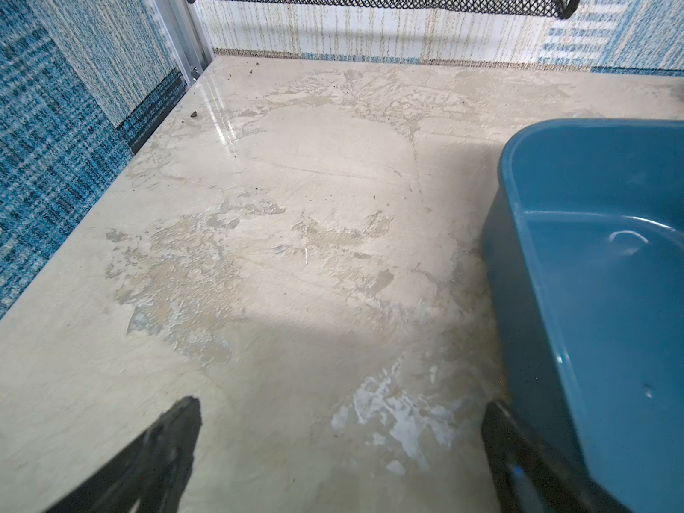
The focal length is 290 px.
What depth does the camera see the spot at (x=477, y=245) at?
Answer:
Depth: 194 mm.
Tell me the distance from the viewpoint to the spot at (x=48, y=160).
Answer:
I'd estimate 259 mm.
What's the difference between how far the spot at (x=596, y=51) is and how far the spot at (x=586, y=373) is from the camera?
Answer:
My estimate is 168 mm.
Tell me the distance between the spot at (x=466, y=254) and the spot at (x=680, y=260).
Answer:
That's roughly 130 mm.
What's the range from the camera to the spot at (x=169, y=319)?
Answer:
Somewhere near 182 mm.
